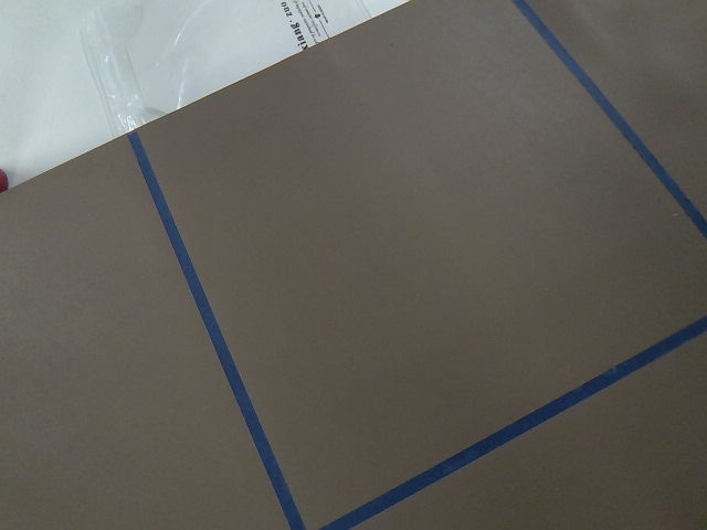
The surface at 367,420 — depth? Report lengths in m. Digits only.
0.398
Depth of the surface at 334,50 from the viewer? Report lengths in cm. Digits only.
50.7
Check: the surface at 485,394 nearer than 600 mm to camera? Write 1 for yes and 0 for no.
1
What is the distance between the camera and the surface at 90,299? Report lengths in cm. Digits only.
44.7
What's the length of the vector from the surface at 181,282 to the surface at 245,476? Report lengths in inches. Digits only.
6.7
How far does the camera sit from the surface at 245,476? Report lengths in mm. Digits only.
393
